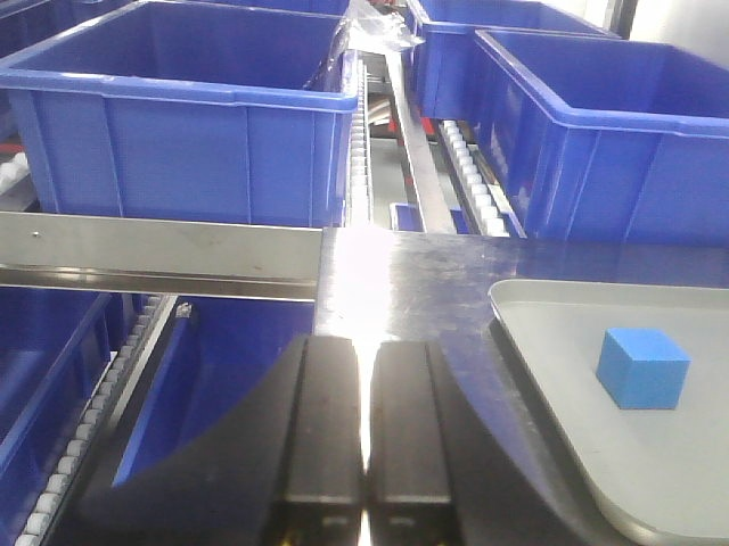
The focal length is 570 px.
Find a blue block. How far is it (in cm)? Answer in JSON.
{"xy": [644, 366], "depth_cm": 33.3}
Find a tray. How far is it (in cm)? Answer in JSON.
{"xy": [535, 341], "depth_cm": 40.8}
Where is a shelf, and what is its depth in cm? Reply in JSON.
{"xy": [160, 253], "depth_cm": 63.1}
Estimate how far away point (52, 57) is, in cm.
59.5
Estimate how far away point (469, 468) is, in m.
0.080
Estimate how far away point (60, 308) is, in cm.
108.1
